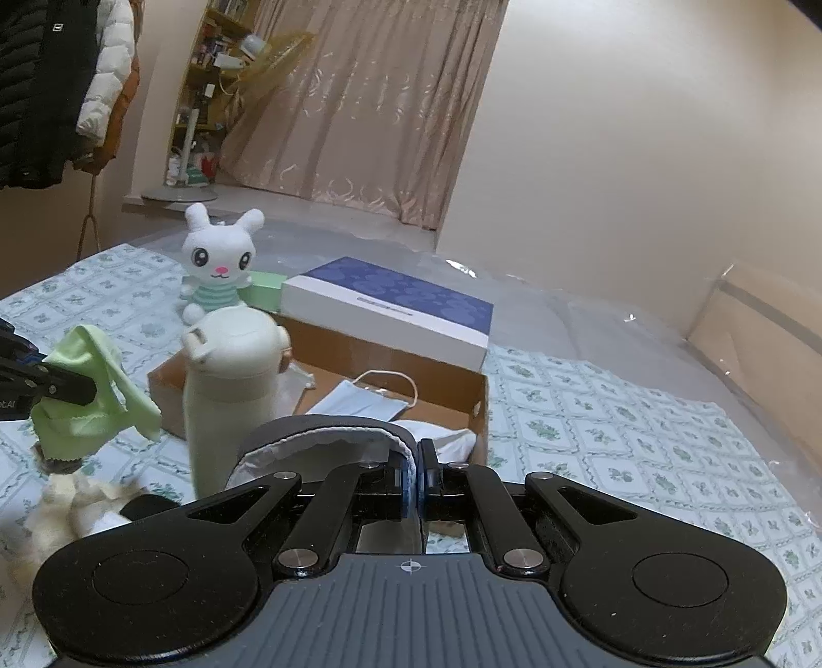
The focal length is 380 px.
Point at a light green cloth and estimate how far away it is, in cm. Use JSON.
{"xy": [98, 355], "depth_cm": 17.3}
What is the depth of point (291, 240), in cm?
101.1
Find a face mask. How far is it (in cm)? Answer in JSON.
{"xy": [347, 400], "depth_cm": 46.8}
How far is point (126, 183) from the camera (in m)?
1.279
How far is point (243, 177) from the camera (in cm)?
197.0
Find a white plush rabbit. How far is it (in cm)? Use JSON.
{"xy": [218, 251], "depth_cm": 50.1}
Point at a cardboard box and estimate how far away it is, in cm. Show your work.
Position in the image: (363, 300)
Endpoints: (290, 278), (488, 338)
Size in pixels = sqrt((488 - 290)^2 + (338 - 278)^2) = 207 px
Physical size: about 35.4 cm
Depth = focal length * physical size / size in pixels = 380 * 35.4 / 207 = 65.0 cm
